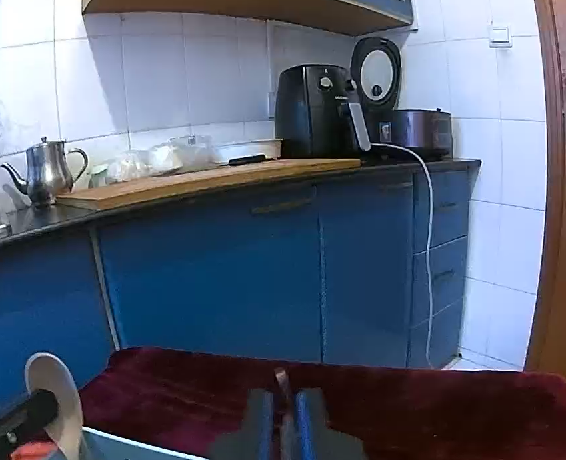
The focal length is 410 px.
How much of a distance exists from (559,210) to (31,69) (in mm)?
1589

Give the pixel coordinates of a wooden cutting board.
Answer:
(207, 180)

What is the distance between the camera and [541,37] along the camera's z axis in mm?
1019

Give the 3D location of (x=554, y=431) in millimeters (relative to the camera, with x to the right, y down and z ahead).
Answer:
(262, 179, 291)

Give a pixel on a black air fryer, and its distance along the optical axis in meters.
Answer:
(311, 112), 1.100 meters

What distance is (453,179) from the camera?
125.3 centimetres

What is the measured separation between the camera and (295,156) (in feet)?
3.761

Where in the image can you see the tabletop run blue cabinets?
(213,287)

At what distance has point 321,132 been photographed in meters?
1.116

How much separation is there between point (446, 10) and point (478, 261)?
944 mm

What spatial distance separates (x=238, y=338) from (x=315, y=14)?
1.110 m

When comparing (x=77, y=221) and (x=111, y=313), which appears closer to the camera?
(x=77, y=221)

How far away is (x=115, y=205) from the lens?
0.582 meters

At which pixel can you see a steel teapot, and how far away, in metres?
(45, 171), 0.856 metres

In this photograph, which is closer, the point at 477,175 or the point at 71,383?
the point at 71,383

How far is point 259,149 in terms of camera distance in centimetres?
105.8

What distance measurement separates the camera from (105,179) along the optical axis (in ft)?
3.047

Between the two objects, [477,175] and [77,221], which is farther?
[477,175]

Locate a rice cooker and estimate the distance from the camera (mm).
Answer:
(419, 129), 1237 mm

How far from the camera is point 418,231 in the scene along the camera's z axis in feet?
3.758

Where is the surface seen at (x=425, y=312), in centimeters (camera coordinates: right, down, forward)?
(46.6, 25.7, 125.5)

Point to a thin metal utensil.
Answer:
(283, 387)

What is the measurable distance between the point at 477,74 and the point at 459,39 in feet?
0.488
